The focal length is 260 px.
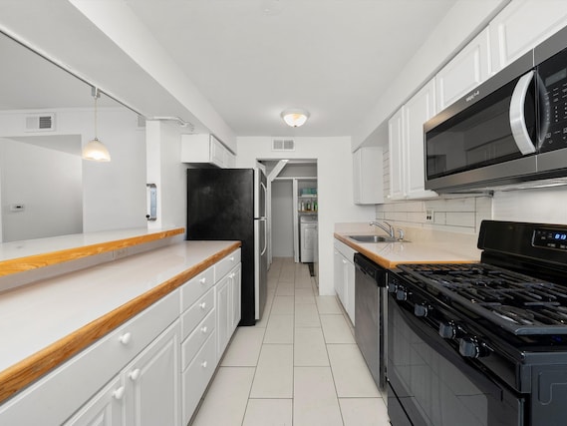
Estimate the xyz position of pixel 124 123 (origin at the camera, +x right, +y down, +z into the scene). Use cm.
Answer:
(-199, -113, 336)

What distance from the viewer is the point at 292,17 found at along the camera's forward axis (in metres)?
1.51

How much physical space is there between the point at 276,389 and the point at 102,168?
10.6 feet

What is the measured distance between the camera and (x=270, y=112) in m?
2.93

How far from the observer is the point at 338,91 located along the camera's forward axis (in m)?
2.43

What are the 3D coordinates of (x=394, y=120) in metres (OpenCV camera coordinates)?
(0.98, -0.82, 2.24)

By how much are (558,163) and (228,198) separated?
255 cm

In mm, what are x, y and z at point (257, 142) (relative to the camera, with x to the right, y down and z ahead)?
(-373, -1051, 3869)

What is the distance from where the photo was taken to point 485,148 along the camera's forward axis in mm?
1061

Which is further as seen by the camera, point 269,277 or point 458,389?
point 269,277

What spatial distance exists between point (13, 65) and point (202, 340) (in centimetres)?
273

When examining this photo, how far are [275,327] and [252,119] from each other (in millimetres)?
2410

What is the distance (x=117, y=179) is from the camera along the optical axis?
3.35m

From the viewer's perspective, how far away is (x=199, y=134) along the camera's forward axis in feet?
9.44

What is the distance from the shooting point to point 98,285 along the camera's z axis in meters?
1.20

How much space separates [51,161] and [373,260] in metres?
4.95

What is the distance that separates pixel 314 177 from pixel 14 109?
493 cm

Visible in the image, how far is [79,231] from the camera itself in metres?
4.67

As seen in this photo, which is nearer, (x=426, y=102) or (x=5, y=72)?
(x=426, y=102)

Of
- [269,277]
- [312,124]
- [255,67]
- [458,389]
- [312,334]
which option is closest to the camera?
[458,389]

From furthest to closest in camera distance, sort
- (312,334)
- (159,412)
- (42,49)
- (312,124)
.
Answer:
(312,124), (312,334), (42,49), (159,412)

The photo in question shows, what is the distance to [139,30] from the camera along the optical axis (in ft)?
4.98
